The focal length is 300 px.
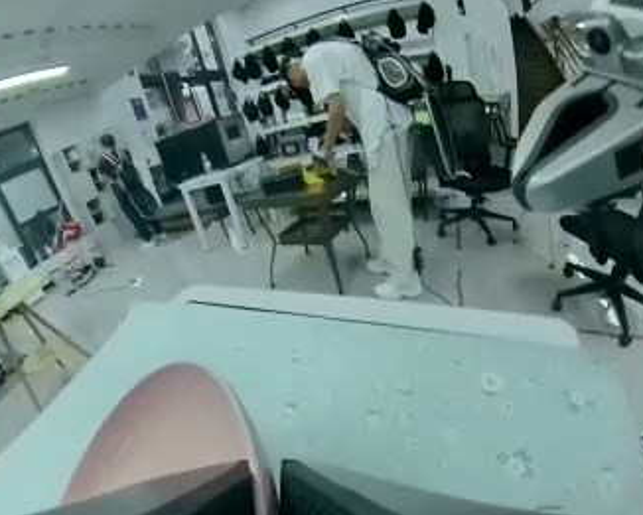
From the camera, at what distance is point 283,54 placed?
274.8cm

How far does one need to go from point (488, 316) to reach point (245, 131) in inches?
126.04

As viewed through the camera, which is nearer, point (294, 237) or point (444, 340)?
point (444, 340)

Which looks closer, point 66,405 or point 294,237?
point 66,405

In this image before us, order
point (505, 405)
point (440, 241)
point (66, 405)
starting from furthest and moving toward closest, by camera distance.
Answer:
point (440, 241) → point (66, 405) → point (505, 405)

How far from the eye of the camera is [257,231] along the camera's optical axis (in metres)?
3.36

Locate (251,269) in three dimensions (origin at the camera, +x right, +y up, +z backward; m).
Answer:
(-0.604, -0.095, -2.552)

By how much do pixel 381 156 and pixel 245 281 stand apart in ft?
4.57

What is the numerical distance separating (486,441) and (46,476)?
0.45 m

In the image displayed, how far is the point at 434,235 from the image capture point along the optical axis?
255.5cm

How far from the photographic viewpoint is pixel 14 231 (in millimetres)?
3134

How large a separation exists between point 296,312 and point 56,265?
198.00 inches

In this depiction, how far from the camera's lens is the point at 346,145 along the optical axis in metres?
3.06

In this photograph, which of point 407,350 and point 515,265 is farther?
point 515,265

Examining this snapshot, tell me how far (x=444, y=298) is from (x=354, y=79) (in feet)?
4.36

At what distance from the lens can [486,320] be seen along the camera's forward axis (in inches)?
13.01

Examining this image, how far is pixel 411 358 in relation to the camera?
29.9 centimetres

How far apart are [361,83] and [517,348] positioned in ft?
5.37

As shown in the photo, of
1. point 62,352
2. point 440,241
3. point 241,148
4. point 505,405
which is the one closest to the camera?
point 505,405

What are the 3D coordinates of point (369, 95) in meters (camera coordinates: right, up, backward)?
(0.273, 0.865, -1.569)

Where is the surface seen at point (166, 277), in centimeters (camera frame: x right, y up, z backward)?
(-155.6, -16.4, -276.1)

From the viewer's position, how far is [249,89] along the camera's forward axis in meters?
3.01

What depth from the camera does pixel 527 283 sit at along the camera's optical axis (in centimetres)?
177.7
